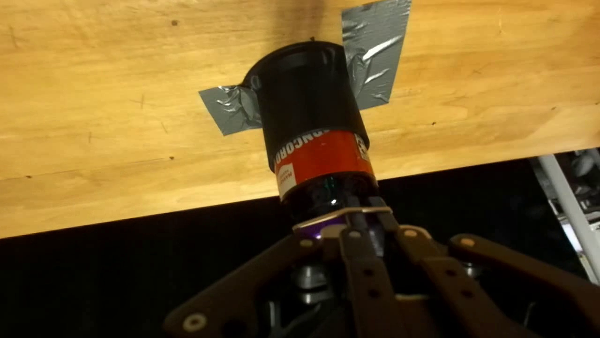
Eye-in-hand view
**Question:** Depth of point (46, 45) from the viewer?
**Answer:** ~0.210m

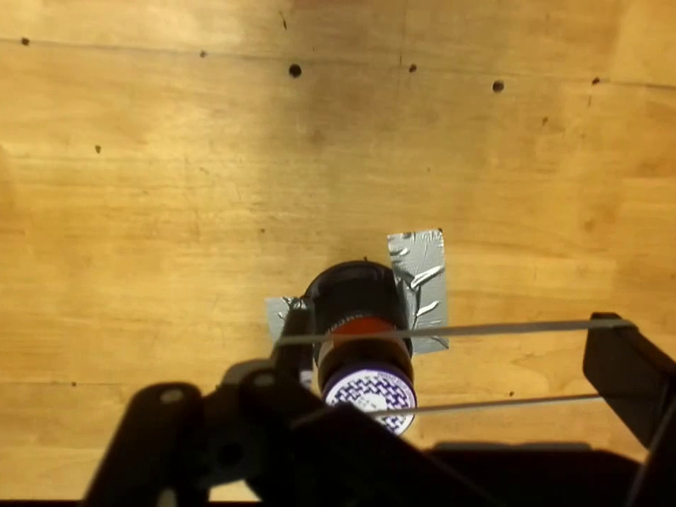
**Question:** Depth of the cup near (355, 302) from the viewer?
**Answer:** ~0.403m

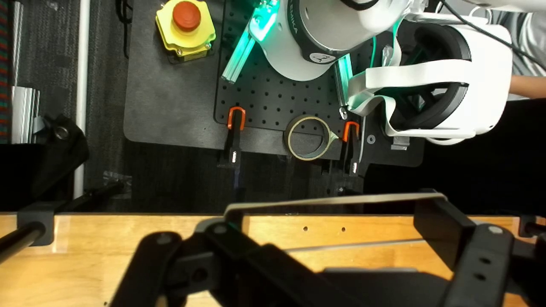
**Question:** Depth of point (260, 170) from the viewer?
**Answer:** ~1.429m

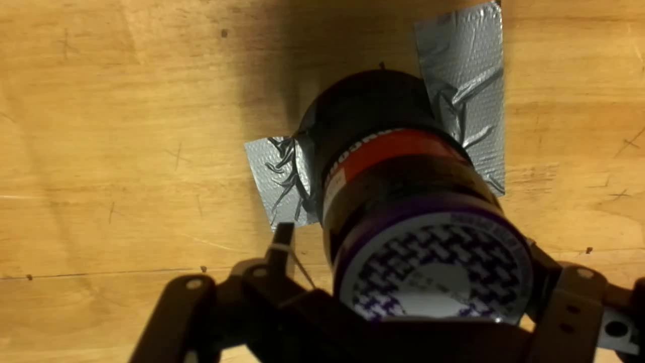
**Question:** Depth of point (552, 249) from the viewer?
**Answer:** ~0.275m

